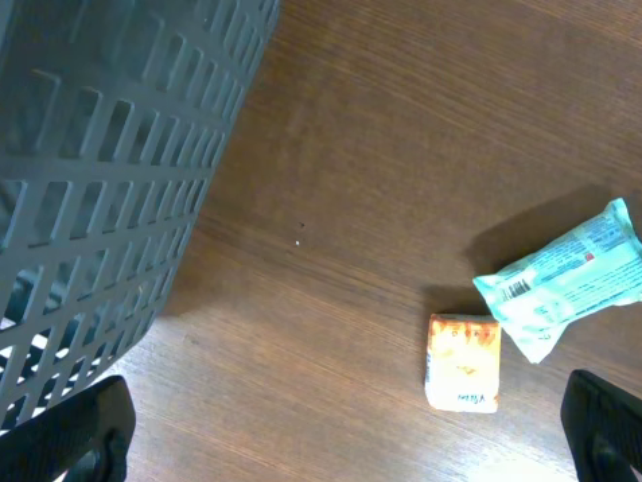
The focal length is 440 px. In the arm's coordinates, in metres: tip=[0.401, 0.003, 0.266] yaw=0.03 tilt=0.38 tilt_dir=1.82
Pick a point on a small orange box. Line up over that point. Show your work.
Small orange box: pixel (463, 362)
Going straight down, the gripper lands at: (378, 257)
Error right in the picture ~ 0.070 m
Error up in the picture ~ -0.079 m
Picture right, in the arm's axes = (cos(yaw), sin(yaw)) = (cos(0.03), sin(0.03)) = (1.000, 0.030)
Picture up, in the arm's axes = (-sin(yaw), cos(yaw)) = (-0.030, 1.000)
Move = error right * picture right + error up * picture up = 0.070 * (1.000, 0.030) + (-0.079) * (-0.030, 1.000) = (0.072, -0.077) m
Goal = tip + move = (0.401, 0.003) + (0.072, -0.077) = (0.473, -0.074) m
Distance to move = sqrt(0.072**2 + (-0.077)**2) = 0.105 m
Already lined up (within 0.02 m)? 0.105 >= 0.02, so no
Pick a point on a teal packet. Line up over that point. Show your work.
Teal packet: pixel (576, 280)
Going straight down, the gripper lands at: (378, 257)
Error right in the picture ~ 0.146 m
Error up in the picture ~ -0.009 m
Picture right, in the arm's axes = (cos(yaw), sin(yaw)) = (cos(0.03), sin(0.03)) = (1.000, 0.030)
Picture up, in the arm's axes = (-sin(yaw), cos(yaw)) = (-0.030, 1.000)
Move = error right * picture right + error up * picture up = 0.146 * (1.000, 0.030) + (-0.009) * (-0.030, 1.000) = (0.146, -0.005) m
Goal = tip + move = (0.401, 0.003) + (0.146, -0.005) = (0.547, -0.002) m
Distance to move = sqrt(0.146**2 + (-0.005)**2) = 0.146 m
Already lined up (within 0.02 m)? 0.146 >= 0.02, so no
